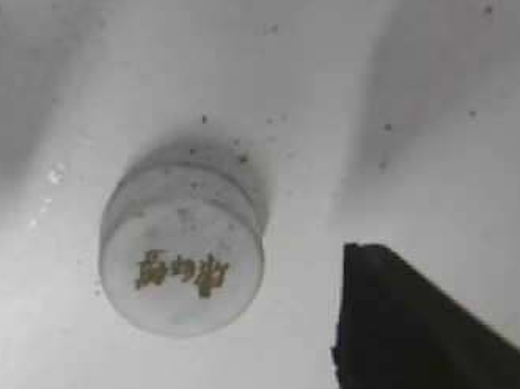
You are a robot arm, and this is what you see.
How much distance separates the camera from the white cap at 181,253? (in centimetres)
~12.9 centimetres
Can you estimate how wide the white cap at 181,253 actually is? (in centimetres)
~2.7 centimetres
